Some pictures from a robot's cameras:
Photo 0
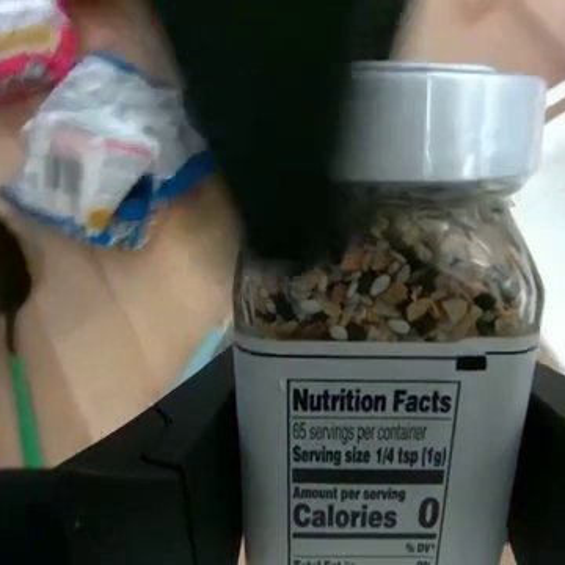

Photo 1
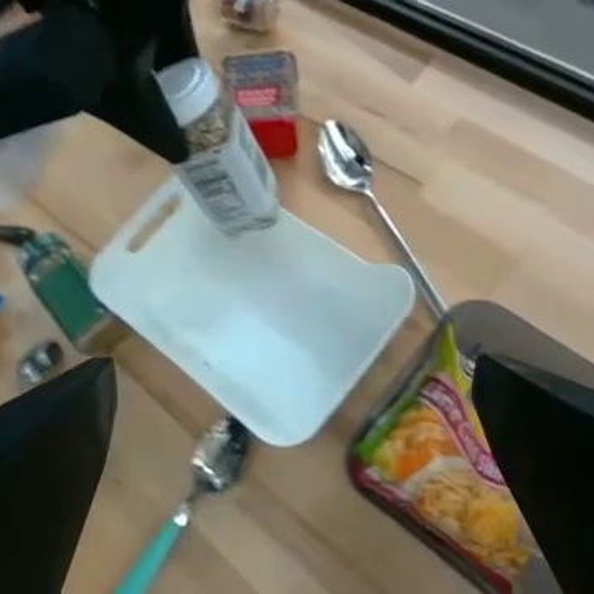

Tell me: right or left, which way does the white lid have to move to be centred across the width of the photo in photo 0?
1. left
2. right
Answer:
1
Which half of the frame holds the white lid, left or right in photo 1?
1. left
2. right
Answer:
1
